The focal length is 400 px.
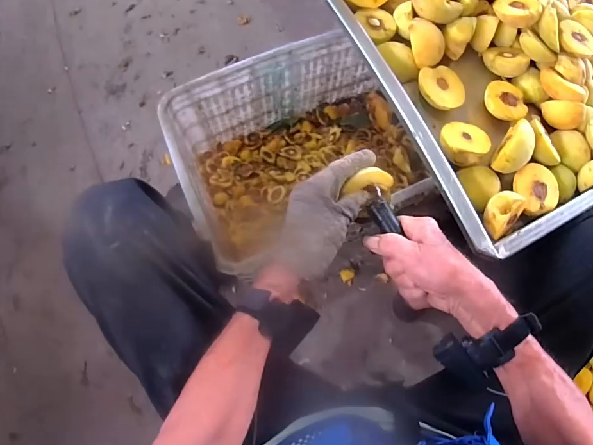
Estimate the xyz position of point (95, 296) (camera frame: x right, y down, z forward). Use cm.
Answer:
(-20.5, 6.8, 35.4)

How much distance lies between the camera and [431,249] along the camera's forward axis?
1.216ft

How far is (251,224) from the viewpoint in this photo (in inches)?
31.74

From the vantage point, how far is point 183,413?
0.31m

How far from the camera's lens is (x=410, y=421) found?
38.1 cm

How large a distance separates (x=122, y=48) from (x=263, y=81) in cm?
60.4

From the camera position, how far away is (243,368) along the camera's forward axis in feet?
1.16

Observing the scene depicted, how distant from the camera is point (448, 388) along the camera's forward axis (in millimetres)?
433

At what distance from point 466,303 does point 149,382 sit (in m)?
0.33

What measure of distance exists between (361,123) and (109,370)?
0.83 meters

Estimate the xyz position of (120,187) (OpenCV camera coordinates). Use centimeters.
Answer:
(-18.3, -3.8, 37.8)

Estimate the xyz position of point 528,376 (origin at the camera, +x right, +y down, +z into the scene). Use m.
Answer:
(0.216, 0.145, 0.305)

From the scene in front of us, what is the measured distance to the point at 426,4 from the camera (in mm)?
462

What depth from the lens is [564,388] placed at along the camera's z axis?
282 millimetres

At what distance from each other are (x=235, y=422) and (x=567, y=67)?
25.08 inches

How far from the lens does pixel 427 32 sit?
0.47 meters

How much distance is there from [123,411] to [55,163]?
2.176ft
